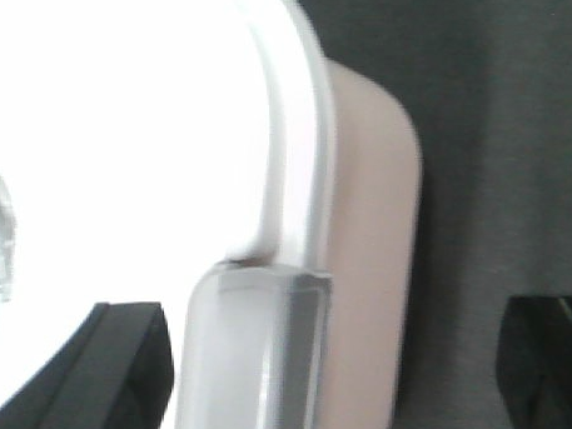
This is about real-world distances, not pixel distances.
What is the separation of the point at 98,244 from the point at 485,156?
175 millimetres

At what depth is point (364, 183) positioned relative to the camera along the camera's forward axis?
0.20 m

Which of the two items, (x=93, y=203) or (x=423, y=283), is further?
(x=423, y=283)

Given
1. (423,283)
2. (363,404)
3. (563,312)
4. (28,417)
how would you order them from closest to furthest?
(28,417) < (563,312) < (363,404) < (423,283)

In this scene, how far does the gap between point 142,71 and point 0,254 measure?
0.313ft

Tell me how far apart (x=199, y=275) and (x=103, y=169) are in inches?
2.28

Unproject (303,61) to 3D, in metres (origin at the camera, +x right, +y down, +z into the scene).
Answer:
(0.004, -0.038, 0.153)

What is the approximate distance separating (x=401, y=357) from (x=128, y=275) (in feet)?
0.55

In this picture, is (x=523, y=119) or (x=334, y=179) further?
(x=523, y=119)

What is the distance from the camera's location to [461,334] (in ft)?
0.93

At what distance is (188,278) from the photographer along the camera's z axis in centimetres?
15.3

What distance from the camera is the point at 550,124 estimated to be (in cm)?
26.3

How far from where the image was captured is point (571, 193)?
25.7 cm

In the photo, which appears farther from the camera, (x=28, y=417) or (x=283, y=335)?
(x=283, y=335)

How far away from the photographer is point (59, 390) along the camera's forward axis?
3.49 inches

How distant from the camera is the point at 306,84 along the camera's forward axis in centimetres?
15.2

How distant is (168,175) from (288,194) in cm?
3.4

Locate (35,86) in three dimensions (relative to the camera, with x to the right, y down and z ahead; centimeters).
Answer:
(-7.8, -4.0, 19.8)

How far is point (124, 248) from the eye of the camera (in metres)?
0.18

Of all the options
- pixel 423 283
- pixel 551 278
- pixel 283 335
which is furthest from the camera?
pixel 423 283

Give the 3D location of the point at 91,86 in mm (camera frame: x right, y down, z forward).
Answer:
(-55, -37, 180)

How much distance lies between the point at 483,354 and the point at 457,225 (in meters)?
0.06

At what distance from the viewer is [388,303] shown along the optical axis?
0.24 meters
